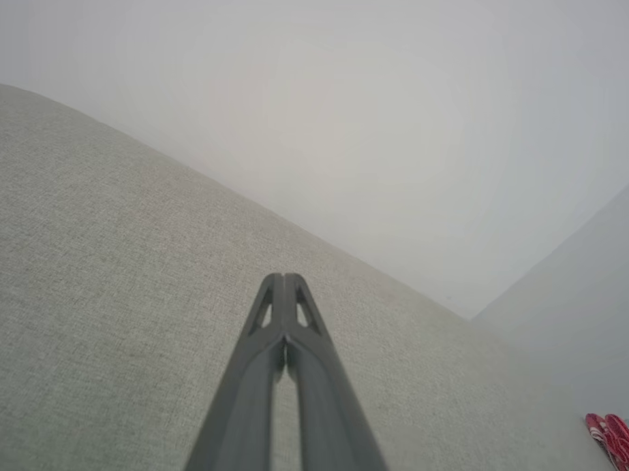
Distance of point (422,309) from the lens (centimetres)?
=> Approx. 44.2 centimetres
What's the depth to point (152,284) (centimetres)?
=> Approx. 23.8 centimetres
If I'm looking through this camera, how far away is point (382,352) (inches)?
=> Approx. 12.7 inches
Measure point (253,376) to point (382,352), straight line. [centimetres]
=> Approx. 28.0 centimetres
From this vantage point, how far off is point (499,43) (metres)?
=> Approx. 0.529 metres
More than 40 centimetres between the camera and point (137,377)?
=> No
